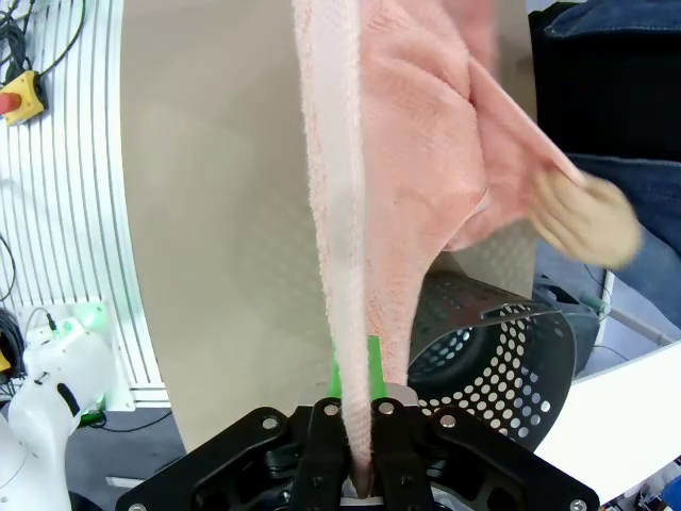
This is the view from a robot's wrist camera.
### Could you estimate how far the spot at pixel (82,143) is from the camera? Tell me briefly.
The camera is 54.7 cm from the spot at pixel (82,143).

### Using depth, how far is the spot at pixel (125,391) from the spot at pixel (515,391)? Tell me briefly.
It's about 71.3 cm.

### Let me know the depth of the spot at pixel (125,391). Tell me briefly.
Its depth is about 66.3 cm.

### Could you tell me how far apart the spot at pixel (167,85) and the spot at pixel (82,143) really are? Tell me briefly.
About 26.3 cm, straight-line.

